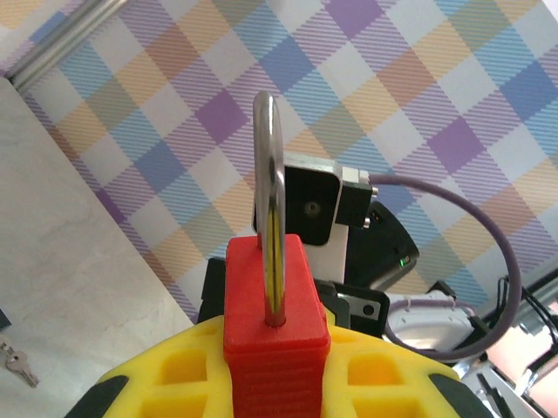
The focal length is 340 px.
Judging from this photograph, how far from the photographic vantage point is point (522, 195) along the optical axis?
709mm

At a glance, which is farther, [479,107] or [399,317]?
[479,107]

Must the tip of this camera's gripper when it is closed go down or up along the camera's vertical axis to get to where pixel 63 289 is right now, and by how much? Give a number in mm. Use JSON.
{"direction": "down", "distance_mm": 71}

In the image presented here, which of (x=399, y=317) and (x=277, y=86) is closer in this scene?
(x=399, y=317)

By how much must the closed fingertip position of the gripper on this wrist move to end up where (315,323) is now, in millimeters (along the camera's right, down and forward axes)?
(7, -13, -27)

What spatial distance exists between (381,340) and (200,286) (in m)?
0.729

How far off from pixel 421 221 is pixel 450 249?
8.7 cm

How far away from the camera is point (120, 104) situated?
2.456 feet

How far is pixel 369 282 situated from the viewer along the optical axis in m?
0.249

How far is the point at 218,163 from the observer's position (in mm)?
745

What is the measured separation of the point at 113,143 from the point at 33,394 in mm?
548

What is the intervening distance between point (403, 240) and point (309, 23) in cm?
61.8

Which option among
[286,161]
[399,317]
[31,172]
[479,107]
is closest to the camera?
[286,161]

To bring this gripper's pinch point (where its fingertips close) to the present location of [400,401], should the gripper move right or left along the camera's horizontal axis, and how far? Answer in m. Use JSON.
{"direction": "right", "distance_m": 0.020}

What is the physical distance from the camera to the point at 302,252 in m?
0.086

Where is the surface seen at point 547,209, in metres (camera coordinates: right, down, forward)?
(0.571, -0.002, 0.708)

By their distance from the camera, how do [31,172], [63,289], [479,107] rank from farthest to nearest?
[479,107], [31,172], [63,289]

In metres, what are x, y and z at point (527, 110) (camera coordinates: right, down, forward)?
(0.520, -0.205, 0.693)

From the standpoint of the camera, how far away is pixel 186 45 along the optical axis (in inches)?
28.74

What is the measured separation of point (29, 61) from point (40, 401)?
70.1 cm

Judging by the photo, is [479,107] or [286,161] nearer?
[286,161]

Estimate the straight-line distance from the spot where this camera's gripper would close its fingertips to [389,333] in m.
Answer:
0.268

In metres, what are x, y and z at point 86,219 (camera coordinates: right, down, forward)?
(-0.333, 0.016, 0.605)

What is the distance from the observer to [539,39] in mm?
679

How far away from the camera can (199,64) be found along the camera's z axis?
2.401ft

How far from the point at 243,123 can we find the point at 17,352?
54.8 centimetres

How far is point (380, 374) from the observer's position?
0.064 metres
